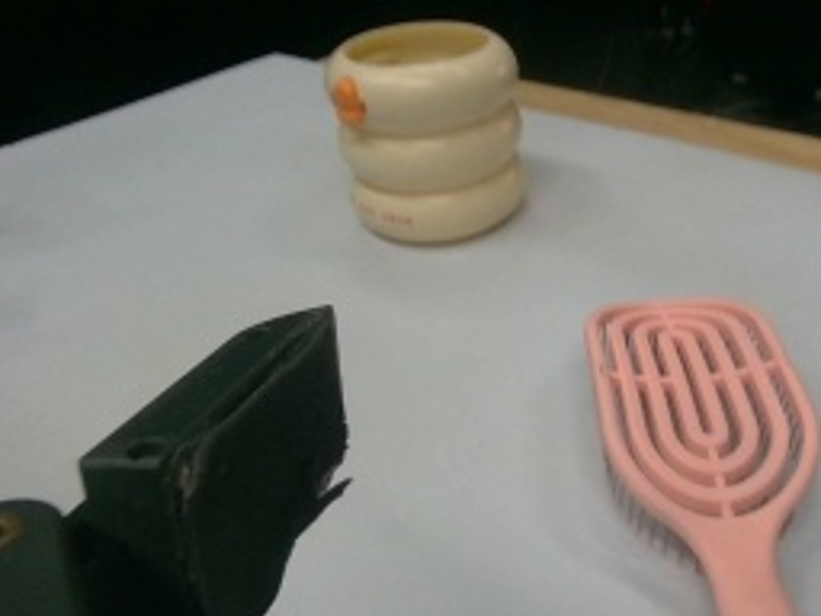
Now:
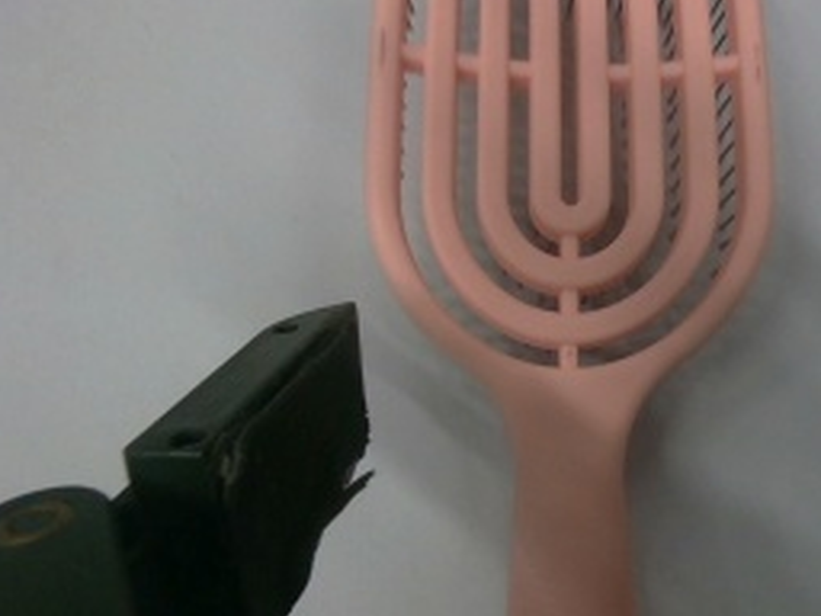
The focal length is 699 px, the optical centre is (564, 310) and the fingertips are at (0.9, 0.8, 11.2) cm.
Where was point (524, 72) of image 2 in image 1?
[668, 381]
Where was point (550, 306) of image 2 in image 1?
[710, 484]
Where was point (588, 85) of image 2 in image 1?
[702, 382]
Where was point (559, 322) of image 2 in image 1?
[717, 491]
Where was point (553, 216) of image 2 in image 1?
[700, 438]
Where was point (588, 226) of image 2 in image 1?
[720, 443]
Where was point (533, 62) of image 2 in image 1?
[671, 376]
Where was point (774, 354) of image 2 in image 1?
out of view
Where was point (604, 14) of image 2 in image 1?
[701, 355]
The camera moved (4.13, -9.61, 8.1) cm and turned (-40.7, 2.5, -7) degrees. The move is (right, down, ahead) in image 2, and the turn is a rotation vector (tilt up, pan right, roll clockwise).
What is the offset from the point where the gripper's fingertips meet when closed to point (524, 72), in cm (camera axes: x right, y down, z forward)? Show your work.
Same point in image 1: (668, 381)
Lens distortion: small
Corrected for the turn = (668, 381) rotated by (40.7, -2.5, 7) degrees = (678, -160)
Parallax in y = -160 - 72 = -232 px
Pixels from centre = -160 - 310 = -470 px
Depth = (focal length * move down - pixels from centre * move ahead) / parallax = (699 * (-9.61) - (-470) * 8.1) / (-232) = (-6717.39 - (-3807)) / (-232) = -2910.39 / (-232) = 12.5 cm
Right of the camera = (x - centre x) * depth / focal length = (524 - 564) * 12.5 / 699 = -0.7 cm
Down from the camera = (y - centre y) * depth / focal length = (72 - 310) * 12.5 / 699 = -4.3 cm
Offset = (right, down, depth) - fingertips = (-0.7, -4.3, 12.5) - (0.9, 0.8, 11.2) = (-1.6, -5.1, 1.3) cm
Between the fingers? no
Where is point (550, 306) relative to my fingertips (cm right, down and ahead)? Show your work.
Same point in image 1: (710, 484)
Lens distortion: small
Corrected for the turn = (710, 484) rotated by (40.7, -2.5, 7) degrees = (696, -23)
Parallax in y = -23 - 306 = -329 px
Pixels from centre = -23 - 310 = -333 px
Depth = (focal length * move down - pixels from centre * move ahead) / parallax = (699 * (-9.61) - (-333) * 8.1) / (-329) = (-6717.39 - (-2697.3)) / (-329) = -4020.09 / (-329) = 12.2 cm
Right of the camera = (x - centre x) * depth / focal length = (550 - 564) * 12.2 / 699 = -0.2 cm
Down from the camera = (y - centre y) * depth / focal length = (306 - 310) * 12.2 / 699 = -0.1 cm
Offset = (right, down, depth) - fingertips = (-0.2, -0.1, 12.2) - (0.9, 0.8, 11.2) = (-1.1, -0.9, 1.0) cm
Between the fingers? maybe
